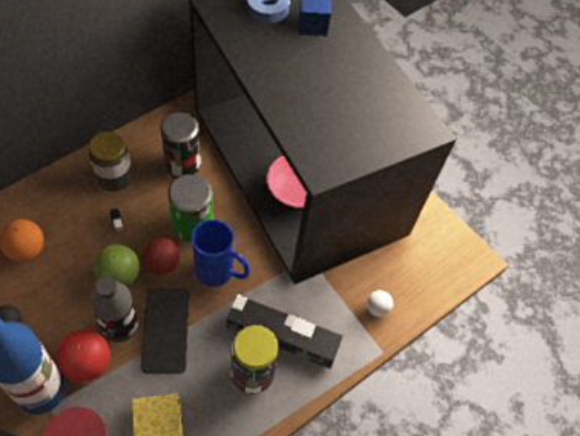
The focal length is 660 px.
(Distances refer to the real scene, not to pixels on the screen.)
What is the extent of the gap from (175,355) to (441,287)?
1.553 ft

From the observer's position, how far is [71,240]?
3.797 ft

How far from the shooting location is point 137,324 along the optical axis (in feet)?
3.52

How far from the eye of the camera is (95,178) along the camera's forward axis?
1.23 metres

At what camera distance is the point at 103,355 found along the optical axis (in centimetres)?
99.3

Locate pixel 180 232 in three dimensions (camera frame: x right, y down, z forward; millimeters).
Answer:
(-192, 26, 1153)

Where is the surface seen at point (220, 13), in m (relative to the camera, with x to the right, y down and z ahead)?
(-0.114, -0.331, 1.083)

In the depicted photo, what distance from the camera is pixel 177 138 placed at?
114.2cm

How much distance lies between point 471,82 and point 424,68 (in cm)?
18.8

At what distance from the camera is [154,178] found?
1241 millimetres

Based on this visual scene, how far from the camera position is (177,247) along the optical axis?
3.689 ft

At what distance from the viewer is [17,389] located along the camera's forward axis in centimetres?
88.2

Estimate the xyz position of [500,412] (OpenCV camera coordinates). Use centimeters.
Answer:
(61.0, 56.3, 194.0)

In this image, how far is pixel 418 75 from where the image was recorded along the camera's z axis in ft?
8.59
